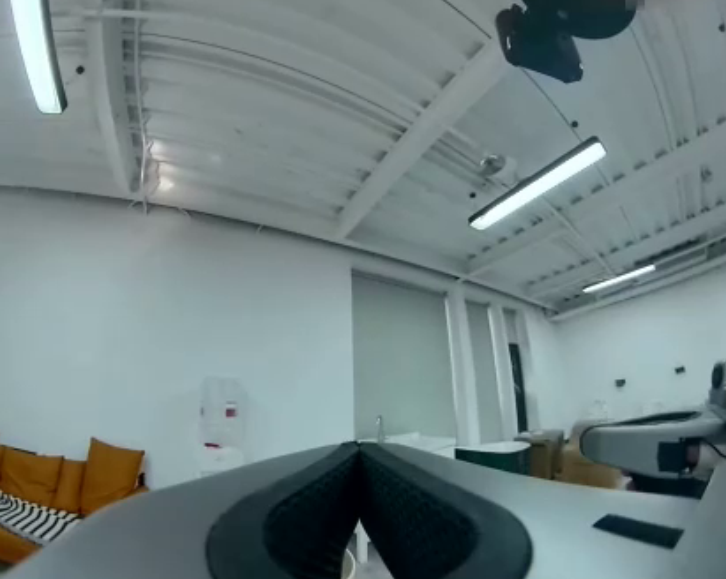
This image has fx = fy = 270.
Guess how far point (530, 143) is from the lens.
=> 1.78 metres
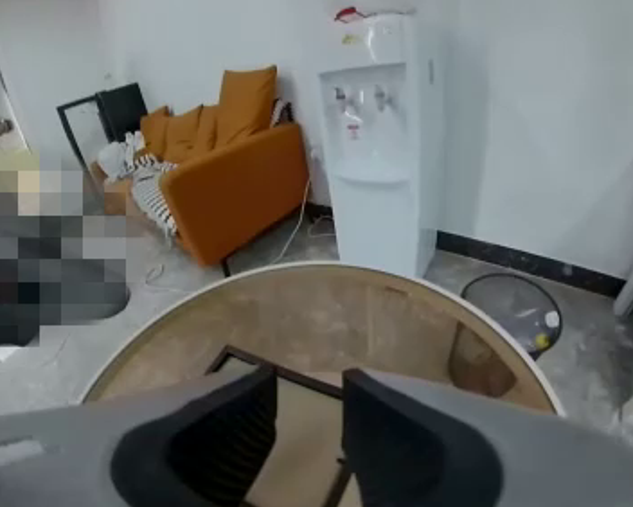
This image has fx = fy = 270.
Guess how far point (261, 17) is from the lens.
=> 0.92 metres
